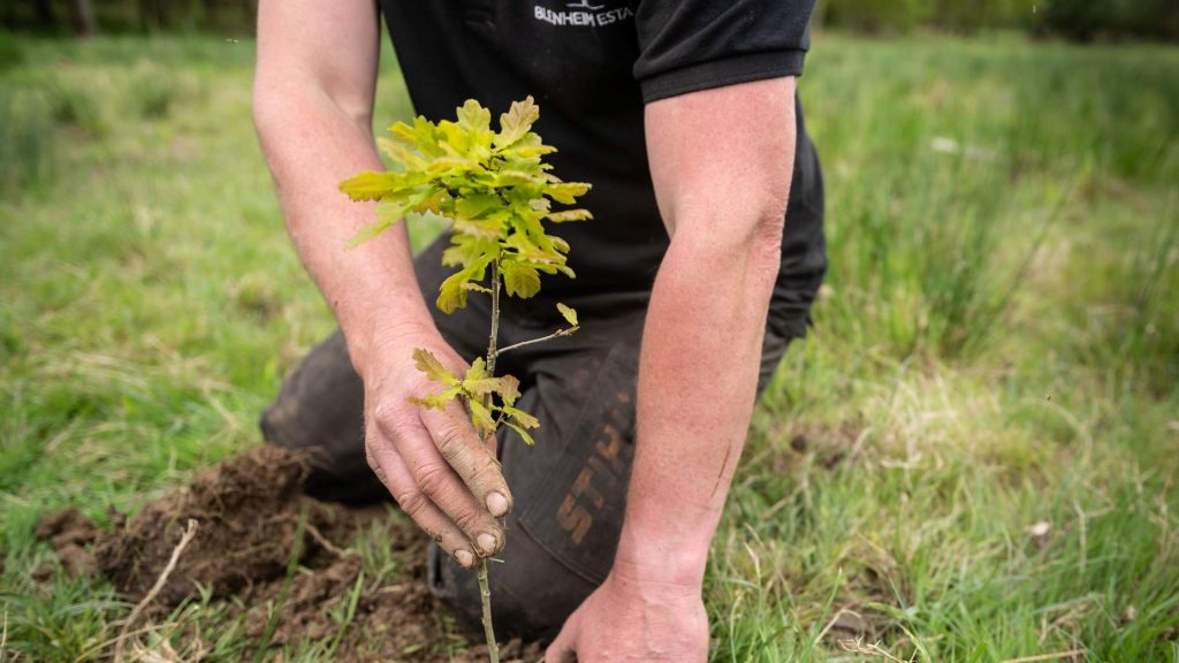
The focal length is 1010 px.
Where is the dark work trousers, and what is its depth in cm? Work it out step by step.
Position in the image: (563, 406)
Edge pixels: (313, 495), (823, 254)
Size in pixels = √((823 - 313)² + (495 - 254)²) = 564 px
True size ≈ 43.9 cm
Depth = focal length · true size / size in pixels = 1010 · 43.9 / 564 = 78.6 cm
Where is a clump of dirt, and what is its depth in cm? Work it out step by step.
Position in the image: (68, 541)
Edge pixels: (65, 510), (71, 576)
Size in pixels = √((71 - 65)² + (576 - 510)²) = 66 px
True size ≈ 5.0 cm
Depth = focal length · true size / size in pixels = 1010 · 5.0 / 66 = 76.5 cm
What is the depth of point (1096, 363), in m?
1.068
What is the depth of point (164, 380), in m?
0.994
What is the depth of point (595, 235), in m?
0.783
